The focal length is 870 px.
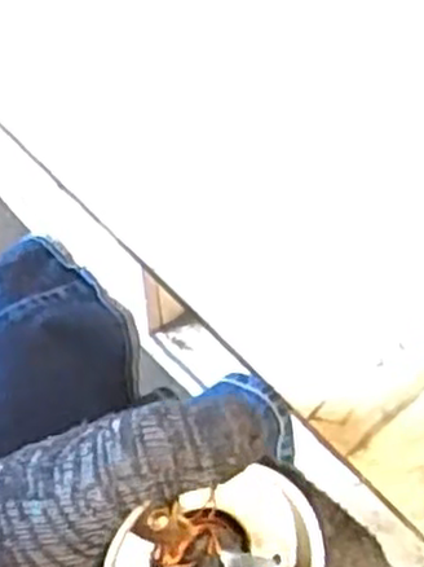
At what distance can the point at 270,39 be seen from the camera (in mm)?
847

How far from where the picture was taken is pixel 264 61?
33.65 inches

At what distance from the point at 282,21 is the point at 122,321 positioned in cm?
48.6

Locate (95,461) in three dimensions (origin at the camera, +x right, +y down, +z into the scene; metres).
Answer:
(-0.036, 0.053, 0.269)

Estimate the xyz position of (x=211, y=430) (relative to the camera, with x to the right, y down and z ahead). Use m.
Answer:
(-0.001, 0.043, 0.266)

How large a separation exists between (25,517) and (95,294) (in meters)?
0.204

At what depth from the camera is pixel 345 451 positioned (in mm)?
448

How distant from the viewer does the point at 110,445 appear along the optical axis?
0.269 meters

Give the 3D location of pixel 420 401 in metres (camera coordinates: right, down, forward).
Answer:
(0.104, 0.058, 0.458)

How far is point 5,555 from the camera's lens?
26.5 centimetres

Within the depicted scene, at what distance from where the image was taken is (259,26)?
84.8 centimetres

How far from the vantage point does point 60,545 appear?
0.872 feet

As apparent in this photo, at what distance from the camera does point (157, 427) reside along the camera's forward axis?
268mm

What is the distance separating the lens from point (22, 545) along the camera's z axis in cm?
26.5

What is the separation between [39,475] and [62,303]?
0.177m
